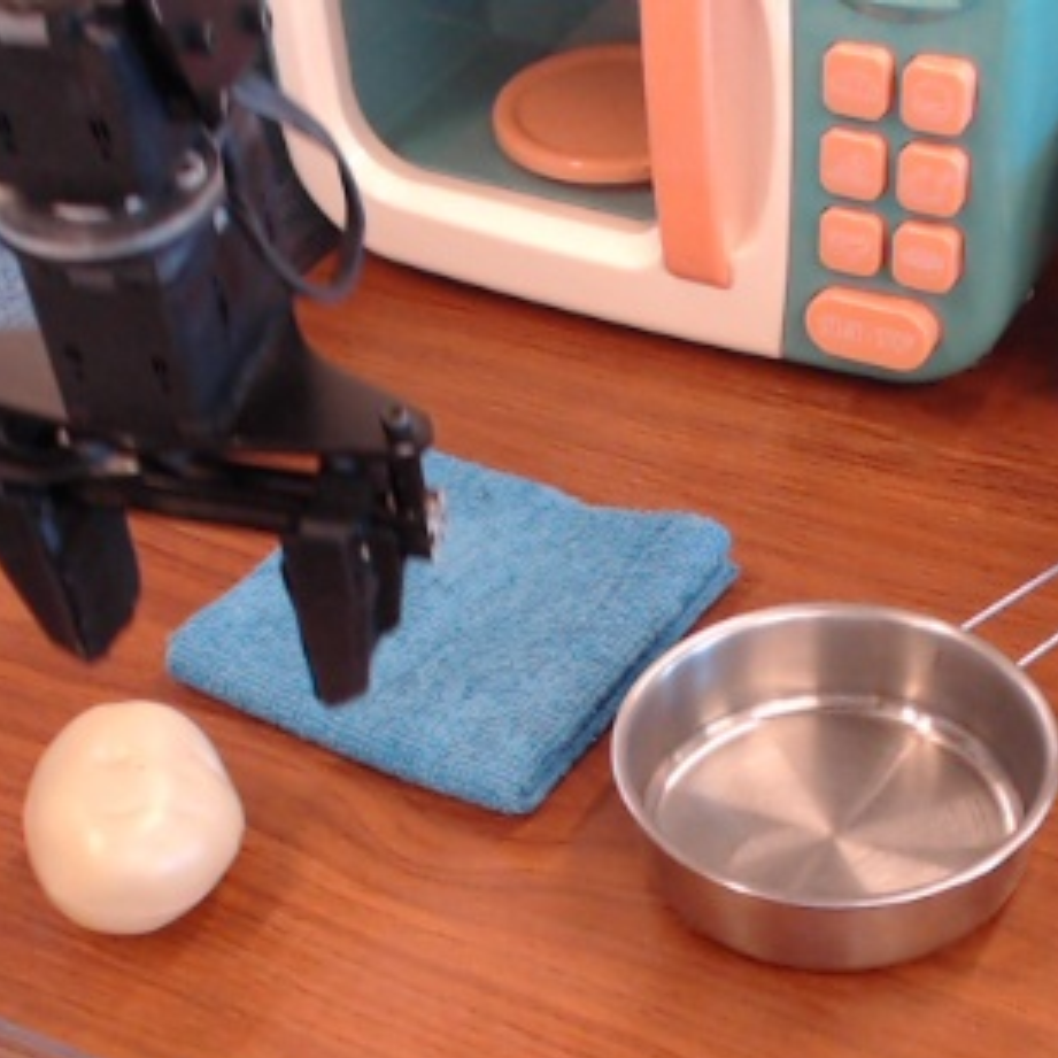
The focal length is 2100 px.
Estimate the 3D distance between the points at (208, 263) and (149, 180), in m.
0.026
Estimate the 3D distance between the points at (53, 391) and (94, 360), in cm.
2.2
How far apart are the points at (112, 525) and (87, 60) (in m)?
0.126
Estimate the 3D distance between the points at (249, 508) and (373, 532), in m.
0.025
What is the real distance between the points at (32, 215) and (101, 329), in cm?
2.4
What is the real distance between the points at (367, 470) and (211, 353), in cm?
3.4
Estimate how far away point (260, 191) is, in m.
0.379
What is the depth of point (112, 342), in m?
0.363
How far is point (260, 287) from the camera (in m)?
0.386
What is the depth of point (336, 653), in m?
0.408
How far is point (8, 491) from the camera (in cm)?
39.4
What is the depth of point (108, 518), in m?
0.428
